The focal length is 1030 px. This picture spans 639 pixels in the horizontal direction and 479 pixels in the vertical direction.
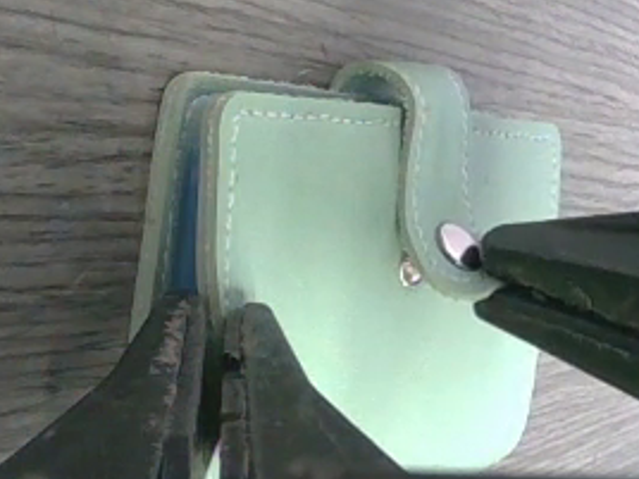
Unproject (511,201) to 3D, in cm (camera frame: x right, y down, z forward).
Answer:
(3.7, -0.8, 20.6)

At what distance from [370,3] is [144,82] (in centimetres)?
5.6

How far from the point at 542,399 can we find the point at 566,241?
0.408 ft

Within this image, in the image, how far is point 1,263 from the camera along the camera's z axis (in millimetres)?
127

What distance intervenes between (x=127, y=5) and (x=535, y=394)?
7.09 inches

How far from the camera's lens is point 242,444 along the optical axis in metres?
0.09

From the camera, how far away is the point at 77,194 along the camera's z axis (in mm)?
136

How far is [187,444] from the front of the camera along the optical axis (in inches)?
3.73

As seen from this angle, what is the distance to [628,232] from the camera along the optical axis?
173 mm

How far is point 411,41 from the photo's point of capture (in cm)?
19.6

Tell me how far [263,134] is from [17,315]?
0.04 m

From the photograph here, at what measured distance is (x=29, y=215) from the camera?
0.13 m

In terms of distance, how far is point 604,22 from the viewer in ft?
0.88

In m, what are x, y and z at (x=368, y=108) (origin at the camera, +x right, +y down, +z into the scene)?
(0.007, -0.021, 0.163)

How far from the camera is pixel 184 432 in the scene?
0.10m

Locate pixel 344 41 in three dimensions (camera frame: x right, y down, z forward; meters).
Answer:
(0.004, -0.034, 0.178)
